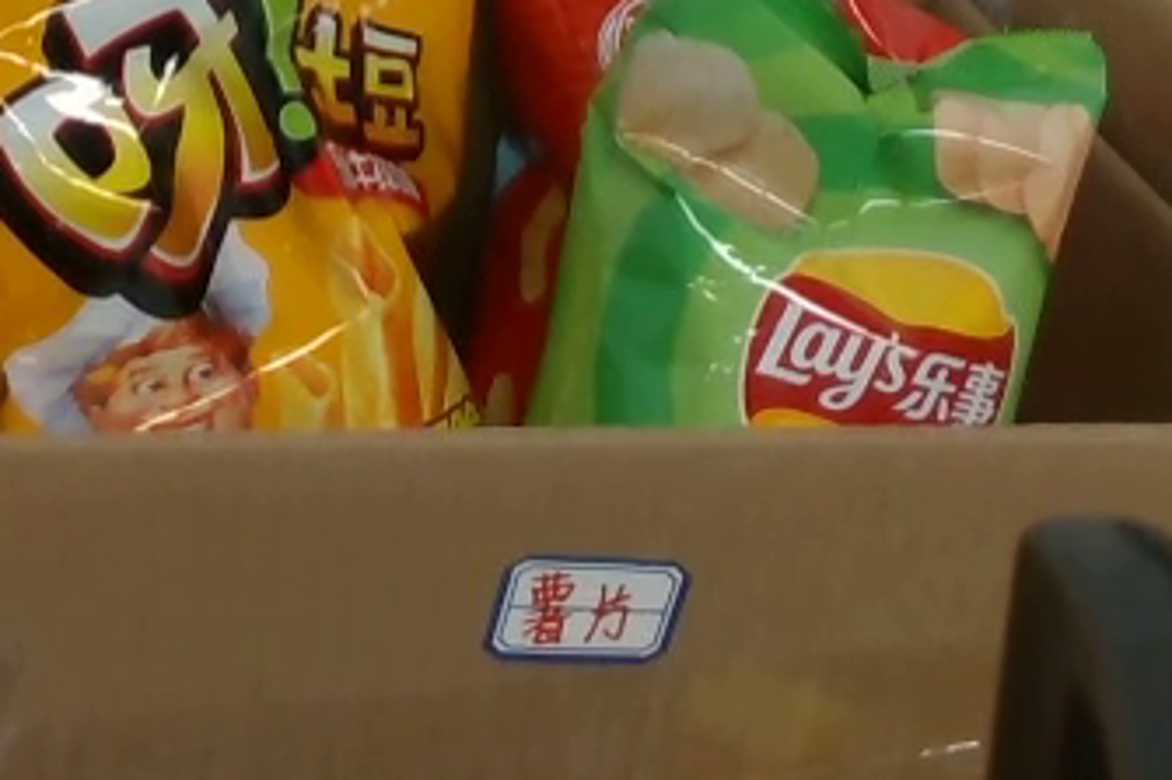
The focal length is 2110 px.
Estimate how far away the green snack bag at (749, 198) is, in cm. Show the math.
Real size ≈ 11.0 cm
Edge pixels: (581, 150), (1044, 285)
Size in the image = √((1044 - 581)² + (285 - 150)²) = 482 px
Distance = focal length × real size / size in the image = 2110 × 11.0 / 482 = 48.2 cm
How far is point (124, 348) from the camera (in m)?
0.490
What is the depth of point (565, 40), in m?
0.543
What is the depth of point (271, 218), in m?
0.493
